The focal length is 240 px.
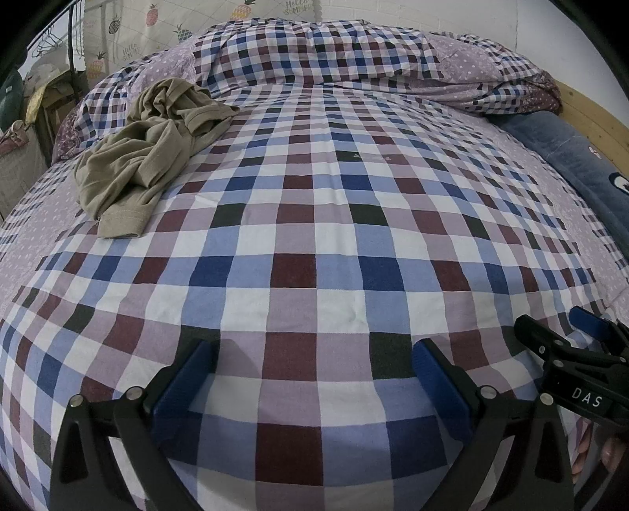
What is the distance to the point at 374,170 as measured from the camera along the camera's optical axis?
0.21 metres

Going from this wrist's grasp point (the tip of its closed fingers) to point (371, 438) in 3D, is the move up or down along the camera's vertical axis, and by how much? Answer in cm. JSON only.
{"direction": "down", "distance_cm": 3.5}

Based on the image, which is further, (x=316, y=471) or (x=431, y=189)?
(x=431, y=189)

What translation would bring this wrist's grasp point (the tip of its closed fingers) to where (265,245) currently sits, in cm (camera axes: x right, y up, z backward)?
(-2.7, 5.2, -1.6)

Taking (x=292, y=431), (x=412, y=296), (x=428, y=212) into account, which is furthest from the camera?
(x=428, y=212)

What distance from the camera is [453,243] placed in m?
0.15

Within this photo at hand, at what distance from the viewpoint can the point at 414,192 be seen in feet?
0.61

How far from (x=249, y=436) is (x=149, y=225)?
17.2 cm

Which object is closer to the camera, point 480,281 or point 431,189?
point 480,281

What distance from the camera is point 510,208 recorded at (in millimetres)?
198

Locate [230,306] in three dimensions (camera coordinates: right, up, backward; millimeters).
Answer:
(-41, -17, -121)

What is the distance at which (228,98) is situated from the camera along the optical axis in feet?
1.43

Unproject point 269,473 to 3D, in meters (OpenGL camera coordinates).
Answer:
(-0.016, -0.082, -0.073)

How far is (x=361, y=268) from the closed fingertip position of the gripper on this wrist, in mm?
48

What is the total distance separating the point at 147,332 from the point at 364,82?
68.7 cm

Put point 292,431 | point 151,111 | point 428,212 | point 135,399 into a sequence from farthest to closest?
point 151,111 > point 428,212 > point 292,431 > point 135,399

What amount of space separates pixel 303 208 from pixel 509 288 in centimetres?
16.6

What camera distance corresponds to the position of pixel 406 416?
87mm

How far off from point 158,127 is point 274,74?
42.5 centimetres

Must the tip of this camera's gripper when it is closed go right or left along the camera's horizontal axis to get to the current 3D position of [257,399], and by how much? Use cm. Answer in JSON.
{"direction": "left", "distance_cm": 2.2}

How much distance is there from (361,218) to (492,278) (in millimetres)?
107

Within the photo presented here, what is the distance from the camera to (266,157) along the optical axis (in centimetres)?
22.7

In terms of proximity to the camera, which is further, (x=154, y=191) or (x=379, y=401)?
(x=154, y=191)

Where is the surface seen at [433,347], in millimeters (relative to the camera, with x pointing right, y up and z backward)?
(55, -33, -94)

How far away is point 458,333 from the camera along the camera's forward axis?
4.51 inches

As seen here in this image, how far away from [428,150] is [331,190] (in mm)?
168

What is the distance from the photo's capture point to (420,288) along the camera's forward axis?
13.0 cm
